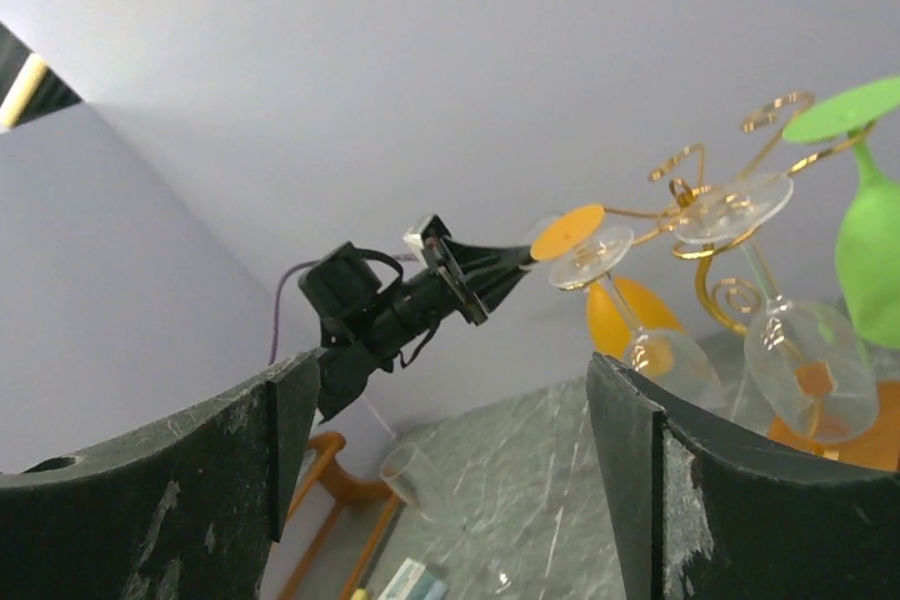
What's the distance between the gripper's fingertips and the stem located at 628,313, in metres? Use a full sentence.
The stem located at 628,313 sits 0.287 m from the gripper's fingertips.

